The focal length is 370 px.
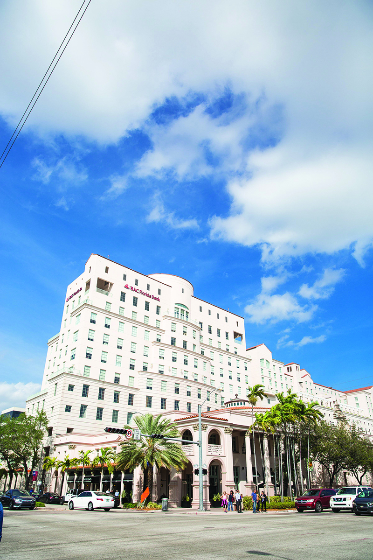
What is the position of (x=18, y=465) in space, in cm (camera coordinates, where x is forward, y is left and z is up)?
(5656, 2582, -2847)

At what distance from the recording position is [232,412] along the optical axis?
145ft

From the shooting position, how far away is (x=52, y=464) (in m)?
47.6

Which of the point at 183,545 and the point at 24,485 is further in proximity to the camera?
the point at 24,485

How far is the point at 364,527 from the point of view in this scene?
16.0 meters

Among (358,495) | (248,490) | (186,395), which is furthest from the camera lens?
(186,395)

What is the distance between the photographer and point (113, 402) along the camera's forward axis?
58344mm

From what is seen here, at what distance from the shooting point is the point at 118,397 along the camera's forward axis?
59312mm

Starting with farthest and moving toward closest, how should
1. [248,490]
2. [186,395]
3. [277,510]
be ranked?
[186,395] → [248,490] → [277,510]

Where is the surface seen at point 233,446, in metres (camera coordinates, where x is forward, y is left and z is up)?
(49.88, -6.36, -22.64)

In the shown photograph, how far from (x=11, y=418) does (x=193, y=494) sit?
118 ft

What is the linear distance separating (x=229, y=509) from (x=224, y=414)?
11.5m

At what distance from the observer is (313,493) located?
107ft

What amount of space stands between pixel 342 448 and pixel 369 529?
161 ft

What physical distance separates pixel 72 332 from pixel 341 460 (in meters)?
48.9

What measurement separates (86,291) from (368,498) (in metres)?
51.5

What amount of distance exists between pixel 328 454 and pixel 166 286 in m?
41.6

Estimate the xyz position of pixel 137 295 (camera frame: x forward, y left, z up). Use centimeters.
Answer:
(7038, 943, -290)

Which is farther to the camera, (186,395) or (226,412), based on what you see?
(186,395)

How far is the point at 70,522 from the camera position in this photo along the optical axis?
18.9 meters

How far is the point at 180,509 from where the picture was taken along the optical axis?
34688 millimetres

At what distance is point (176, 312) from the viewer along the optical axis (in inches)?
2923

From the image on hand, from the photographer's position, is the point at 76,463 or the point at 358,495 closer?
the point at 358,495
